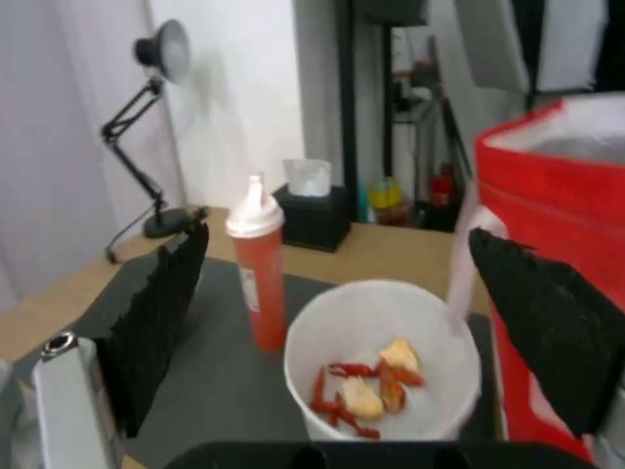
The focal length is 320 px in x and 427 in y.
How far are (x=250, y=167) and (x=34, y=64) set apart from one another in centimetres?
80.3

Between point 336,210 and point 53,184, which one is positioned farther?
point 53,184

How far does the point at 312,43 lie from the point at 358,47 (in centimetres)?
30.9

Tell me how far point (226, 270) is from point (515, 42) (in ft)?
4.155

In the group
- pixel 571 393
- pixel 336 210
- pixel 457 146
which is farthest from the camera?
pixel 457 146

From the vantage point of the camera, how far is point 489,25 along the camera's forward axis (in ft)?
4.324

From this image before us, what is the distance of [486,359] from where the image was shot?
47.9 centimetres

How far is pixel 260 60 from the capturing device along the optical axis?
0.908 metres

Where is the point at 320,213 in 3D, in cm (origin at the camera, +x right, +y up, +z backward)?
(1.9, 3.6, -77.7)

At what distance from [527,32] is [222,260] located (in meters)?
1.568

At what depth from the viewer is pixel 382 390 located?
17.74 inches

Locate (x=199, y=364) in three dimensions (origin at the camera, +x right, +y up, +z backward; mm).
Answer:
(-195, -170, -542)

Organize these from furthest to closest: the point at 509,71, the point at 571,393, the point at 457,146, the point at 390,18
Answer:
the point at 457,146 → the point at 509,71 → the point at 390,18 → the point at 571,393

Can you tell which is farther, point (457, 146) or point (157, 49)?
point (457, 146)

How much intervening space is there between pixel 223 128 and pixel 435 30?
2048 mm

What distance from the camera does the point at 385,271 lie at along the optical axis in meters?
0.697

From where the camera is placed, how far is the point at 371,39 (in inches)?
50.09

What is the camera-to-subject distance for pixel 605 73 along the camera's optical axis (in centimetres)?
77.0

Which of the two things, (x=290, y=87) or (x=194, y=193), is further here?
(x=194, y=193)

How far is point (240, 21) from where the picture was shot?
2.961ft

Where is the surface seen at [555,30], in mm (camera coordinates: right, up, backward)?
(1632, 1016, -2107)

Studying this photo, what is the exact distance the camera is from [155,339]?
0.299 feet

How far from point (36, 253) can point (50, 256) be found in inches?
1.74
